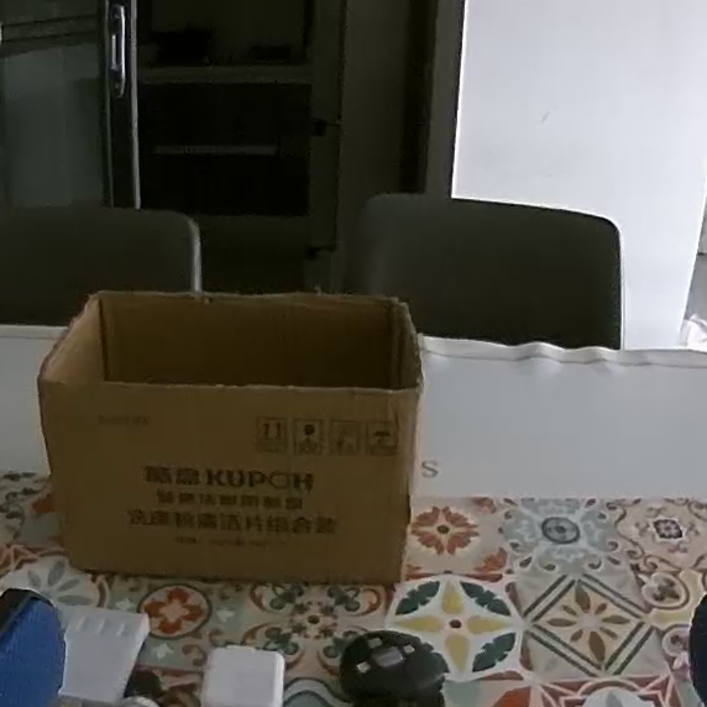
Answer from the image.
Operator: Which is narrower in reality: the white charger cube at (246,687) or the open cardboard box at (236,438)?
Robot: the white charger cube
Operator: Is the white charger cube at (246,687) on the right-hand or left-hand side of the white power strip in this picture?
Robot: right
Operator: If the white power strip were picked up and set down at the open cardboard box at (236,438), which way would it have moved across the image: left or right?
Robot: right
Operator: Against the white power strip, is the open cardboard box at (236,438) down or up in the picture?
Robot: up
